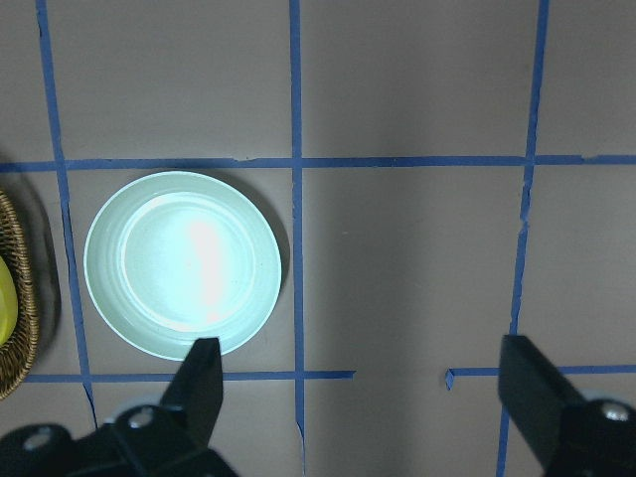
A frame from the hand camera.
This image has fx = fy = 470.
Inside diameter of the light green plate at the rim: 18.8 centimeters
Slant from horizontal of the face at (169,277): 2°
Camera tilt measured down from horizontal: 77°
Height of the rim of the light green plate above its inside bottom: 1.6 centimeters
